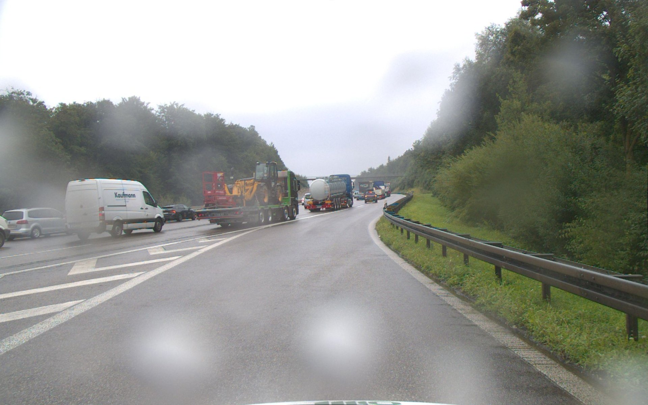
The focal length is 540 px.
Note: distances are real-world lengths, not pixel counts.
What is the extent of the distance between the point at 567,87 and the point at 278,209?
20053 mm

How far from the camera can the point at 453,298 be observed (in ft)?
27.6

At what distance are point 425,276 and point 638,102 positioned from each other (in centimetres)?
510

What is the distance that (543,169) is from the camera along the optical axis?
17.5m

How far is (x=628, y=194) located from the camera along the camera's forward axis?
1396cm

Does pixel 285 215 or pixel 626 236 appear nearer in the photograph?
pixel 626 236

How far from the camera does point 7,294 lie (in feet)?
29.9

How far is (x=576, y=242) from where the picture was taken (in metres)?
15.5

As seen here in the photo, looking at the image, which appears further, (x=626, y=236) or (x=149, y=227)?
(x=149, y=227)

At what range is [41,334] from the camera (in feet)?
20.5

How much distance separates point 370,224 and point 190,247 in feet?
48.3

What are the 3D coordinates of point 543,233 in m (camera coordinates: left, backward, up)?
(-6.74, -17.13, -1.03)

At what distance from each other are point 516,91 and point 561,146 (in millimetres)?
19844

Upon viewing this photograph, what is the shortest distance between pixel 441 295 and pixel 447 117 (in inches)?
1611

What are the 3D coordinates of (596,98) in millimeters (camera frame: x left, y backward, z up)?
(-7707, -15695, 2769)

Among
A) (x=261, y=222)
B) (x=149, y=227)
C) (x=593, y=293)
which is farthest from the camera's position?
(x=261, y=222)

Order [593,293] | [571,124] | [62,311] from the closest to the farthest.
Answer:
[593,293], [62,311], [571,124]

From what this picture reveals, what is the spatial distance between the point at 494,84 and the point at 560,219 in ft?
104

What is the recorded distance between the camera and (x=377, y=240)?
19689 millimetres

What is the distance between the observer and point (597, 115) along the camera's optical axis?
55.6 ft

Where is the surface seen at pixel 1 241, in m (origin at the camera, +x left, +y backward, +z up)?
(13.80, -22.92, -1.71)

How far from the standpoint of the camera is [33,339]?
598 cm

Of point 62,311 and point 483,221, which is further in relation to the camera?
point 483,221
